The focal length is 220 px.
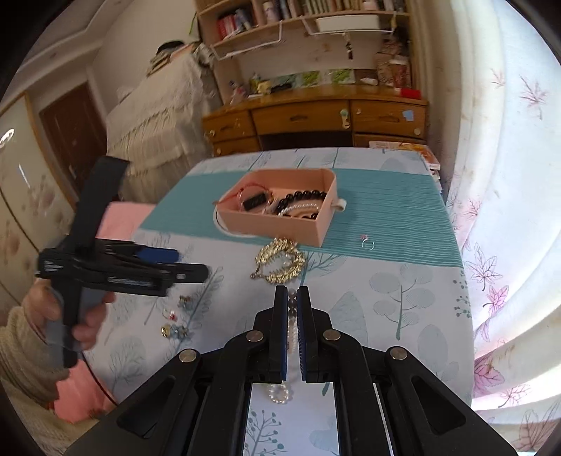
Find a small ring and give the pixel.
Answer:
(367, 243)

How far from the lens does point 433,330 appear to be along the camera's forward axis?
0.171 meters

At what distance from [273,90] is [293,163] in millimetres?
1026

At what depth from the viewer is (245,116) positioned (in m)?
0.945

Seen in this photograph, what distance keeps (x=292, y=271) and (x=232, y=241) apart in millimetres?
119

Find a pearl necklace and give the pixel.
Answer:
(290,334)

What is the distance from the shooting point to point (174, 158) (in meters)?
1.184

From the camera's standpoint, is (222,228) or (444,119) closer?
(222,228)

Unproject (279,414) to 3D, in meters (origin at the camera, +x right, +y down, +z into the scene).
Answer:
(-0.008, 0.160, 0.151)

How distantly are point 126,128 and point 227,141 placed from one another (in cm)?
116.5

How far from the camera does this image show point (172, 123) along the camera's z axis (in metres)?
1.023

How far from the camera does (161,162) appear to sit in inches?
49.01

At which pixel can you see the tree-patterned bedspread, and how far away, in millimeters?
(403,280), 220 millimeters

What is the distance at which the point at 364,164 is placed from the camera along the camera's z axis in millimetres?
409

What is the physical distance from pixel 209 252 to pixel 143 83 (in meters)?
1.784

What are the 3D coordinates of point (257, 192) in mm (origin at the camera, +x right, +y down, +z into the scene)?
(-59, -94, 400)

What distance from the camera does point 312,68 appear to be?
1.054 m

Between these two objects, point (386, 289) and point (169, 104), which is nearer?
point (386, 289)

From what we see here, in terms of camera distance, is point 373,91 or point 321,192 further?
point 373,91

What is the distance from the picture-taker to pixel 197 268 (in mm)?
169
